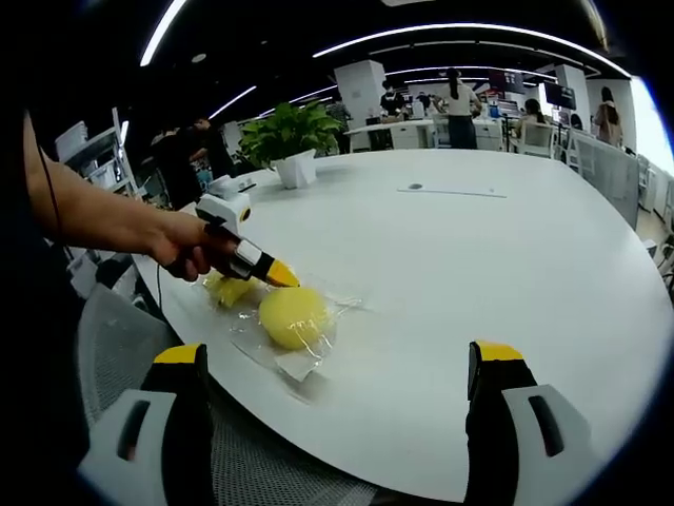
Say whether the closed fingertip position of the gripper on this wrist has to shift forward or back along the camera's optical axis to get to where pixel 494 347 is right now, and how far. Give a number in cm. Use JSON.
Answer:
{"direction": "back", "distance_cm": 5.0}

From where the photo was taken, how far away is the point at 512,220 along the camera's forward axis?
1.090 ft

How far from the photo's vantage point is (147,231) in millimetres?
202

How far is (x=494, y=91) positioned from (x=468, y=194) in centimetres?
712.5

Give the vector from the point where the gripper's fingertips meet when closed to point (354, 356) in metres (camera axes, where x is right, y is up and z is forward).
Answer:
(0.005, -0.058, 0.085)

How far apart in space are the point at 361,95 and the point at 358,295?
18.851ft

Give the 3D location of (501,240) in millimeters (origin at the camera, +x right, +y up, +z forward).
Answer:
(271, 13, 297)

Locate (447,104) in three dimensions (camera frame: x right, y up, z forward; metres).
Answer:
(1.278, 1.697, 1.988)

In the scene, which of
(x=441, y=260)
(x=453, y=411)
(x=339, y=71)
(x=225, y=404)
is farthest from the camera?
(x=339, y=71)

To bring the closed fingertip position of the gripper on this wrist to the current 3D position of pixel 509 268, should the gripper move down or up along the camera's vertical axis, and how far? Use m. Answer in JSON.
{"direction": "up", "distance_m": 0.027}

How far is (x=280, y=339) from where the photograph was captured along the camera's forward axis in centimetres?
22.4

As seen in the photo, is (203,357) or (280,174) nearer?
(203,357)

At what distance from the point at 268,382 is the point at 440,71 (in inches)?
304.43

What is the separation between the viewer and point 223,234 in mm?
258

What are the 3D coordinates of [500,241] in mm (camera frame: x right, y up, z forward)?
(267, 11, 295)

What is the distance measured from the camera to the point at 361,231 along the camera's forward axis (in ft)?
1.393

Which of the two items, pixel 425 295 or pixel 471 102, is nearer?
pixel 425 295

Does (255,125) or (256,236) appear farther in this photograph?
(255,125)

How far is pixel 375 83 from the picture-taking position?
4225 mm

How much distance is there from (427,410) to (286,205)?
636 mm

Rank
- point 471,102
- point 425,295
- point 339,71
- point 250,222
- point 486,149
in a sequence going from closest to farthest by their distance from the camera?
point 425,295, point 250,222, point 471,102, point 486,149, point 339,71

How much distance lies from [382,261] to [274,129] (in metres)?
0.611

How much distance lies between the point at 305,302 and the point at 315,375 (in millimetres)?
83

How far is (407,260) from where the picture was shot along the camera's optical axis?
1.053 ft

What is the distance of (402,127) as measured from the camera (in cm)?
266.3

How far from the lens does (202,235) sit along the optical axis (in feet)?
0.819

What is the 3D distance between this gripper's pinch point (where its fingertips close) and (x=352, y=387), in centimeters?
9.6
